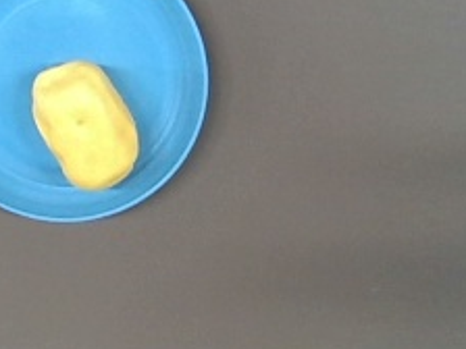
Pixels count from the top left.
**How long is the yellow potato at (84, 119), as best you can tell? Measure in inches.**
3.4 inches, roughly.

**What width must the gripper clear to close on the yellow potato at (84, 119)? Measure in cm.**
That'd be about 5.8 centimeters.

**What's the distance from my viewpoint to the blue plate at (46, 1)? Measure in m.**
Around 0.555 meters.

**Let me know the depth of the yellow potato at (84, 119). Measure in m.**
Depth: 0.529 meters.

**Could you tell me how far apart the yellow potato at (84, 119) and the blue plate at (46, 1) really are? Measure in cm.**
~9.1 centimeters

